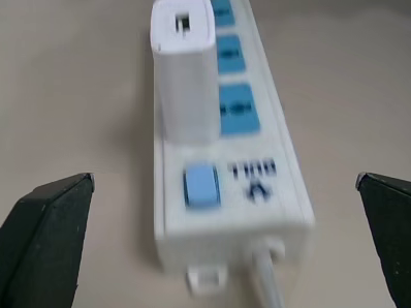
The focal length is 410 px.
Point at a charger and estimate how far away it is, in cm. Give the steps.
Location: (186, 64)
Opposite edges: (154, 70), (216, 66)
Span in pixels = √((216 - 154)² + (70 - 66)²) = 62 px
True span ≈ 2.1 cm
Distance = focal length × true span / span in pixels = 410 × 2.1 / 62 = 13.9 cm
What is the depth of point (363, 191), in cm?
9.7
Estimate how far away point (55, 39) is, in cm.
28.2
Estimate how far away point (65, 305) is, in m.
0.081
